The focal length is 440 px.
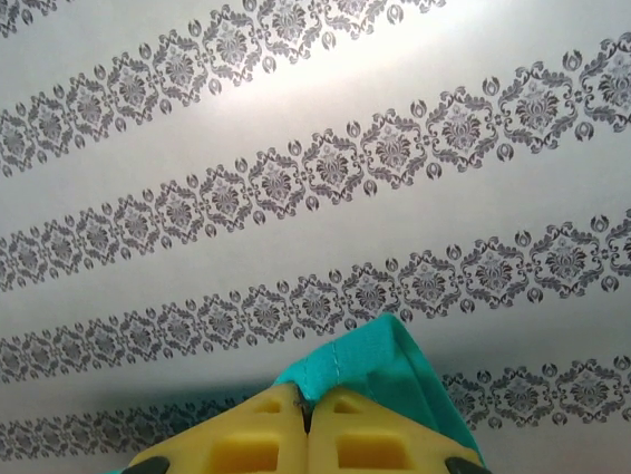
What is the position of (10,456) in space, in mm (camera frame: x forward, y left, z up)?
(684, 491, -354)

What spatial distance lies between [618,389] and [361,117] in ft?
1.132

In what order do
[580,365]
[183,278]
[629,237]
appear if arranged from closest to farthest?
[629,237], [580,365], [183,278]

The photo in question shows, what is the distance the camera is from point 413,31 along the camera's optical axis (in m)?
0.366

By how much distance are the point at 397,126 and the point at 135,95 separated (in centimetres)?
26.9

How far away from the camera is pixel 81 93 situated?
0.463 meters

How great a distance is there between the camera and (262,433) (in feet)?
0.232

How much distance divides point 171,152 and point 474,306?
342 millimetres

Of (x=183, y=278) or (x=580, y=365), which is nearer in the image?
(x=580, y=365)

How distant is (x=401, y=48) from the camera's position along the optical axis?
37.1 cm

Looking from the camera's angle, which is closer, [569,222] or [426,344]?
[569,222]

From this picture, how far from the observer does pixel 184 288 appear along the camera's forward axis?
1.646 feet

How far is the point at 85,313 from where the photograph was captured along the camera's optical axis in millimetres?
554

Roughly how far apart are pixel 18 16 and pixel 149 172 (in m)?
0.213

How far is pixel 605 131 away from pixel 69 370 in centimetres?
67.4

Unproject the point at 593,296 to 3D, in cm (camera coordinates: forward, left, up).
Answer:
(38.8, -24.6, -5.2)

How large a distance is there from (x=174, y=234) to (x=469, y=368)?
0.342 meters

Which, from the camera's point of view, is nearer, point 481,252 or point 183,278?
point 481,252

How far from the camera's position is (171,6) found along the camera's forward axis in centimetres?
41.3

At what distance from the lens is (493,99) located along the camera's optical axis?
0.364 meters

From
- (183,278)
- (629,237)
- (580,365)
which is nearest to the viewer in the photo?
(629,237)

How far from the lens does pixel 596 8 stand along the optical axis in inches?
12.92

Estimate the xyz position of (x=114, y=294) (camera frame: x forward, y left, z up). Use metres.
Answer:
(0.532, 0.248, -0.071)
